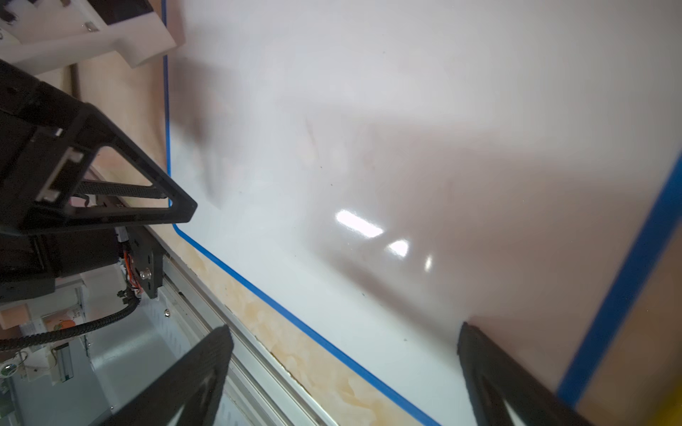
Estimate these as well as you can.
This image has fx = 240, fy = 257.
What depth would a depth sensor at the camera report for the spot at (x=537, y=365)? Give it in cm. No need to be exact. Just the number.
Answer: 9
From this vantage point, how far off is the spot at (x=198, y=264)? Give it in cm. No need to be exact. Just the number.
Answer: 23
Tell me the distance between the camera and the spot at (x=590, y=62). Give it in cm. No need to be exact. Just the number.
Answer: 7
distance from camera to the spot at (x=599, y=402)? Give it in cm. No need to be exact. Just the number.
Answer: 8
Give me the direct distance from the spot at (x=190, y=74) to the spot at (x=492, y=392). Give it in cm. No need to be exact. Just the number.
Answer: 25
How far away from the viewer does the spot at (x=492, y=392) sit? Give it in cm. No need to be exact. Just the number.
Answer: 8
